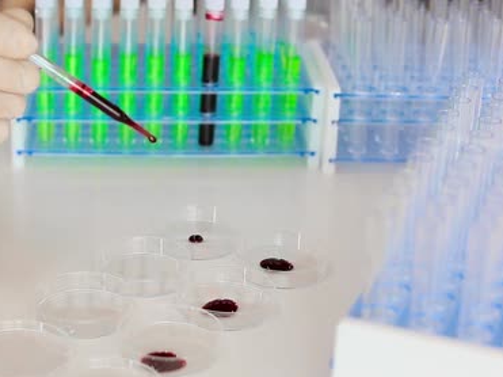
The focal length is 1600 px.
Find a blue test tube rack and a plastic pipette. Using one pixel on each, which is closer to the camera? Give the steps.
Blue test tube rack: at (174, 118), depth: about 115.4 cm
Plastic pipette: at (88, 95), depth: about 101.3 cm
Depths: 101.3 < 115.4
Answer: plastic pipette
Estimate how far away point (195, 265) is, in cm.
102.1
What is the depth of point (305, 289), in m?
1.00
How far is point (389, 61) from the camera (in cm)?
117.0
